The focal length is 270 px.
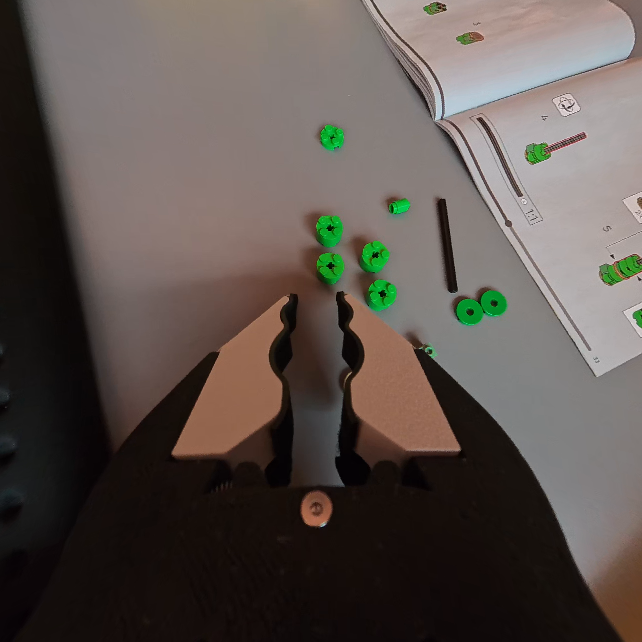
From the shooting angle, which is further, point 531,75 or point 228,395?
point 531,75

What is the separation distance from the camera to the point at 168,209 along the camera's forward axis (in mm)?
168

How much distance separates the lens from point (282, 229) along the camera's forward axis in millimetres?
169

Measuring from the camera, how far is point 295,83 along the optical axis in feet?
0.635

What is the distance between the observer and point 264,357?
0.092m

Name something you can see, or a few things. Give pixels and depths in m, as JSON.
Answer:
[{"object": "open instruction booklet", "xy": [555, 174], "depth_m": 0.185}, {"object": "grey table", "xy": [174, 174], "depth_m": 0.173}, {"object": "black axle", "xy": [447, 244], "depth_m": 0.168}, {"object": "small green cylinder", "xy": [399, 206], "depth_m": 0.168}]

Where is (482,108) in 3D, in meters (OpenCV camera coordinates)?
(0.116, -0.153, 0.194)

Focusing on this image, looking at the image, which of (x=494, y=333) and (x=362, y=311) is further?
(x=494, y=333)

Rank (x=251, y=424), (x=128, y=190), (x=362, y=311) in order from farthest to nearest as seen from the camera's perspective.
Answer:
(x=128, y=190) > (x=362, y=311) > (x=251, y=424)

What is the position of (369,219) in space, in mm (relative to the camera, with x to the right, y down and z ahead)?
(31, -66, 173)

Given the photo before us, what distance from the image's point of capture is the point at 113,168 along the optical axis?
0.562 ft

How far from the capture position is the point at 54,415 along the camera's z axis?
0.123m

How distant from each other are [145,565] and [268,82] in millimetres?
257

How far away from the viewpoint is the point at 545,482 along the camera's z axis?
144 mm

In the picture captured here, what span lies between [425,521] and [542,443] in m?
0.147

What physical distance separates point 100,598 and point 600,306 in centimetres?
24.8

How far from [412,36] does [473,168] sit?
118 millimetres

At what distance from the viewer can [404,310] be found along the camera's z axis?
0.530 feet
